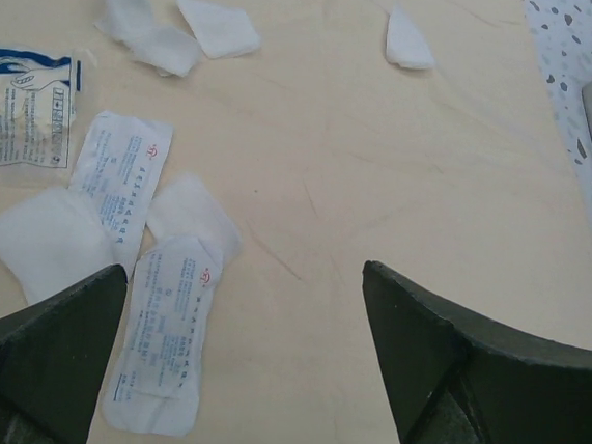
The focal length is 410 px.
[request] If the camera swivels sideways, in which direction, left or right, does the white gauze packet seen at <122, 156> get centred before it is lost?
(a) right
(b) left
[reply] (b) left
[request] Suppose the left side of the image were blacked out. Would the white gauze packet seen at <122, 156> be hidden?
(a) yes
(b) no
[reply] (a) yes
